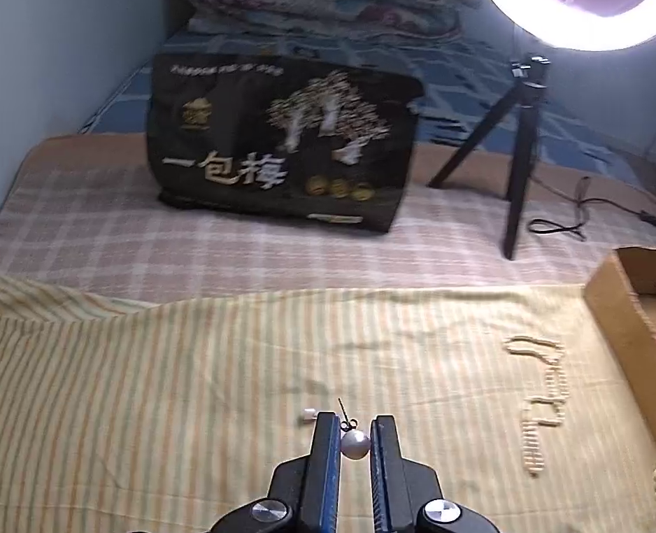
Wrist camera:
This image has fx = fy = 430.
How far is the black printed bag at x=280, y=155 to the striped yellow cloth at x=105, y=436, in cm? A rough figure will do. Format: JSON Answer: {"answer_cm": 26}
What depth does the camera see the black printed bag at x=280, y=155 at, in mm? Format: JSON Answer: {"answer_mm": 360}
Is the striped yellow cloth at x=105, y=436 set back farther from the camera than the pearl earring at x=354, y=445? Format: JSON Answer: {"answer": true}
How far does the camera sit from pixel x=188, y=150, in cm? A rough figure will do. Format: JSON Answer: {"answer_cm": 36}
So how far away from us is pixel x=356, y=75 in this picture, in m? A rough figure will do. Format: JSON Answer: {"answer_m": 0.33}
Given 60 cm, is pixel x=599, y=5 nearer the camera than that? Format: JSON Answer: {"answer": true}
